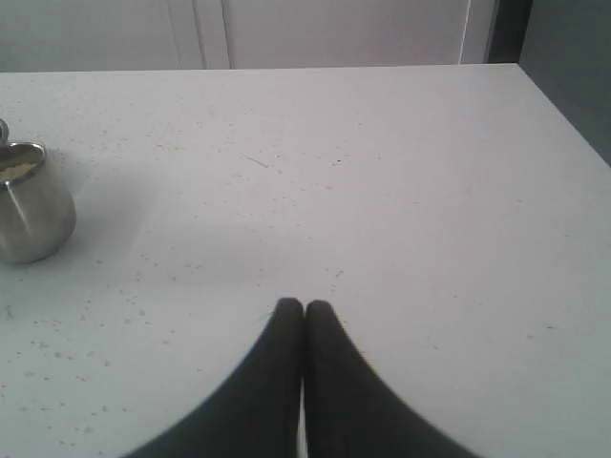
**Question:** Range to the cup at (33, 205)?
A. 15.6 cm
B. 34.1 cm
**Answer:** B

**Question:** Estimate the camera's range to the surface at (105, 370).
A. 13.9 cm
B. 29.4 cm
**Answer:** B

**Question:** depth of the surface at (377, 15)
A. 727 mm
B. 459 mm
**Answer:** A

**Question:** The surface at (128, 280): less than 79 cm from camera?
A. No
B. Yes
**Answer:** B

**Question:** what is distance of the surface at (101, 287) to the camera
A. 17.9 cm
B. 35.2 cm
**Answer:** B

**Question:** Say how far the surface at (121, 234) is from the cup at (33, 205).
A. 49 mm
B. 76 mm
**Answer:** B

